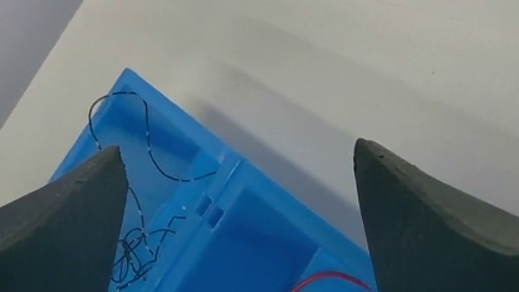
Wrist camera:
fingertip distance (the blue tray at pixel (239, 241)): 15.3 cm
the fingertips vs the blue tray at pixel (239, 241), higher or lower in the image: higher
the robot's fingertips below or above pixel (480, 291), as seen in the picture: above
